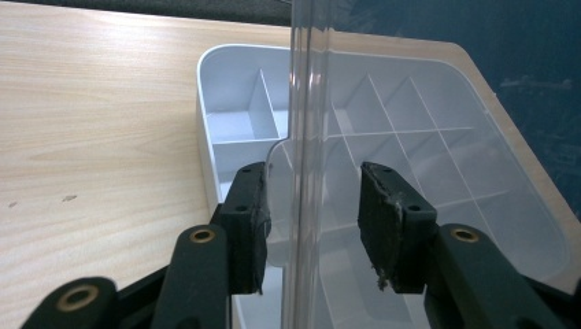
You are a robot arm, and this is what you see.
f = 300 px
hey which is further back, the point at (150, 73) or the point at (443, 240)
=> point at (150, 73)
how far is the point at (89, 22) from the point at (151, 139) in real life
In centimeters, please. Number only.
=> 14.4
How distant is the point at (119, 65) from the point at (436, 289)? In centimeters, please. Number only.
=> 31.8
